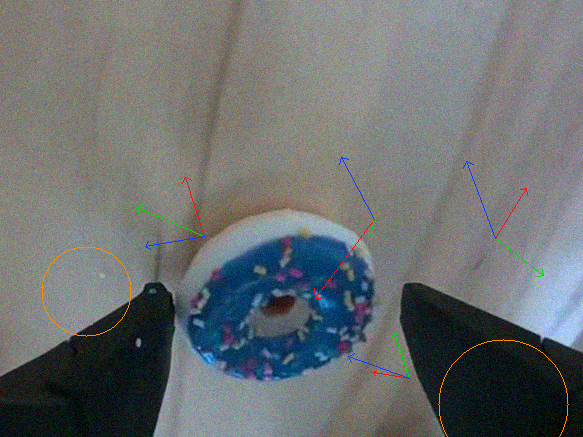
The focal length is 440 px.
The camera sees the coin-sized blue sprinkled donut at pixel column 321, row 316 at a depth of 10.2 centimetres.
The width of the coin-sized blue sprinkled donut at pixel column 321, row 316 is 4.5 centimetres.
